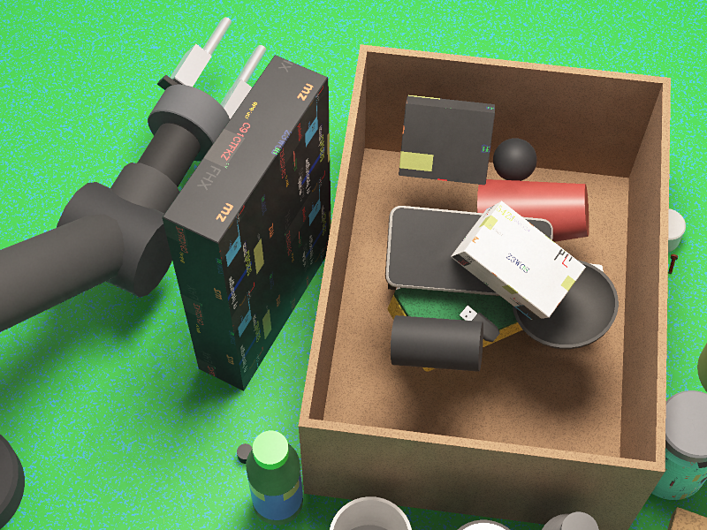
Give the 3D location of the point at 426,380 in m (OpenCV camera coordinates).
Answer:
(0.071, 0.113, 1.260)

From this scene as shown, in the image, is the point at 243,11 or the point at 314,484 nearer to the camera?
the point at 314,484

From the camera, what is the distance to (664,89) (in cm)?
122.5

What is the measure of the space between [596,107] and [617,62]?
20.1 cm

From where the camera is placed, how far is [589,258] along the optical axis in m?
1.327

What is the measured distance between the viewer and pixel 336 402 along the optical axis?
124.8 centimetres

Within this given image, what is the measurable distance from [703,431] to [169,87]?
2.002ft

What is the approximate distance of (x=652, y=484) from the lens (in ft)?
3.504

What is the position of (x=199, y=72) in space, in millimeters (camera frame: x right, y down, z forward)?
(-157, -195, 1304)

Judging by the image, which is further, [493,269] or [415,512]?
[415,512]

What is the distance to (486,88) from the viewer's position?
1.272 metres

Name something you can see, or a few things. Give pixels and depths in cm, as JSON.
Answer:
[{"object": "ball", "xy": [514, 159], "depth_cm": 124.0}, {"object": "cylinder", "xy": [437, 343], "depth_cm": 110.4}]

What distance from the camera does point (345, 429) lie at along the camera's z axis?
105.6 centimetres

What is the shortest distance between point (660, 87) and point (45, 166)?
646 millimetres

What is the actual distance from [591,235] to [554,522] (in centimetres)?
36.8

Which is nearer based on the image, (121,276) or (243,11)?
(121,276)

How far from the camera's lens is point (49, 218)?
1350mm

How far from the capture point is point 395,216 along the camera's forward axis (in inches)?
45.52
